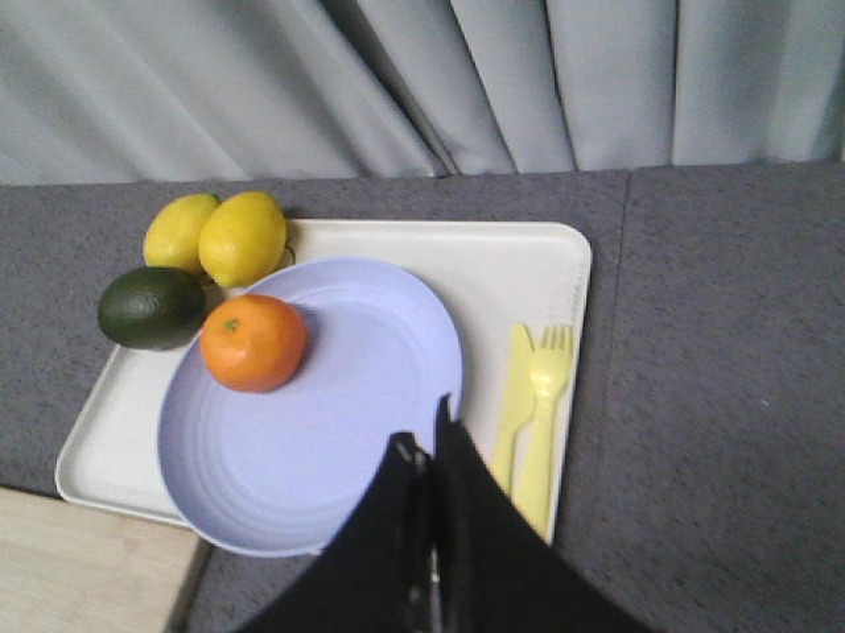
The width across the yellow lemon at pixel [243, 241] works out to 7.9 centimeters.
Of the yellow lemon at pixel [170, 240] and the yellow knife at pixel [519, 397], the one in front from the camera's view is the yellow knife.
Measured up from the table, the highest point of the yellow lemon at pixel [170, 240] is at 5.7 centimeters.
